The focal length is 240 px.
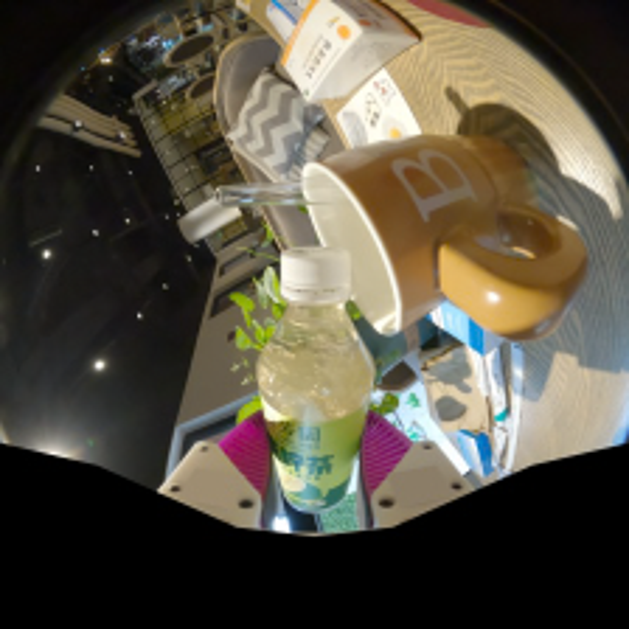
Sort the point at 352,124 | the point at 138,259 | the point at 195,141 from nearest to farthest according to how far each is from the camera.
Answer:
1. the point at 352,124
2. the point at 138,259
3. the point at 195,141

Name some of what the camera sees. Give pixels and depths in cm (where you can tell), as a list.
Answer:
- small plastic bottle [313, 394]: 9.2 cm
- white carton [343, 43]
- dark speckled countertop [99, 254]
- large beige mug [436, 226]: 7.0 cm

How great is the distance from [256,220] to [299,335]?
4.165 metres

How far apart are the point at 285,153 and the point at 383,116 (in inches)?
31.92

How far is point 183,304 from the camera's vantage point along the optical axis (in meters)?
4.042

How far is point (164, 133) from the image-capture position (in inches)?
141.36

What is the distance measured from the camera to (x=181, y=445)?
1.564 meters

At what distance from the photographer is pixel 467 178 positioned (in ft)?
0.234

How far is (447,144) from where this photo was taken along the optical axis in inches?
3.11

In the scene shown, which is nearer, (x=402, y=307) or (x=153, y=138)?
(x=402, y=307)

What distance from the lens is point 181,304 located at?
4027mm

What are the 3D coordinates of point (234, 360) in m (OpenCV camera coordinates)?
(-0.793, 0.463, 2.267)

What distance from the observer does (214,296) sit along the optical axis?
424.6 cm

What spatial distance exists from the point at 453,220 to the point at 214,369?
2.514 meters

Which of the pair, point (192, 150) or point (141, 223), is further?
point (192, 150)

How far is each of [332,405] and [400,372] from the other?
1.198 metres

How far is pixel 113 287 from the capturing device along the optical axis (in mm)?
2471

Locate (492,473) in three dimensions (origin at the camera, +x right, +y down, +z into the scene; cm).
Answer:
(31.1, 28.2, 26.4)
